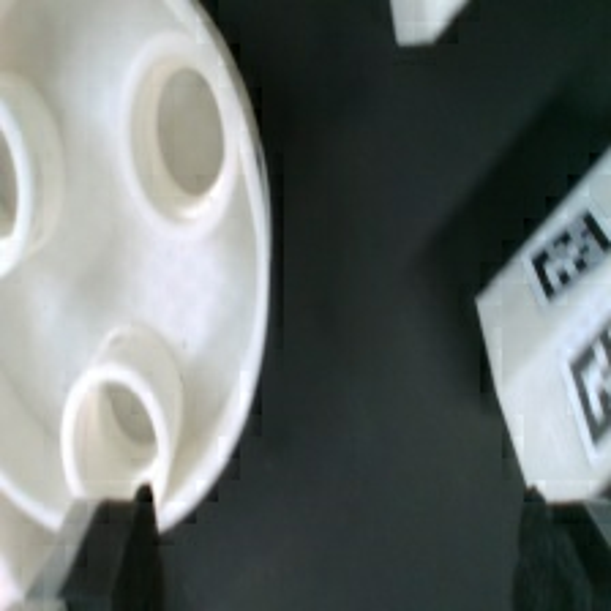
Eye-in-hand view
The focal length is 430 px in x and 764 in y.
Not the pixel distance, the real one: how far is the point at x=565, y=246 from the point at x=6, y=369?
0.19 meters
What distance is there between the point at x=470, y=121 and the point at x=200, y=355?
0.11 meters
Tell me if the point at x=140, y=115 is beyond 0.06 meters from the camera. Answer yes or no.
yes
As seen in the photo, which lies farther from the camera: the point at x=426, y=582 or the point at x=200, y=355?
the point at x=426, y=582
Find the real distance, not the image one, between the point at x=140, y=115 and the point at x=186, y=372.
0.05 meters
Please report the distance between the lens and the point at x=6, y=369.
0.15 meters
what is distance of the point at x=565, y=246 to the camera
0.14 meters
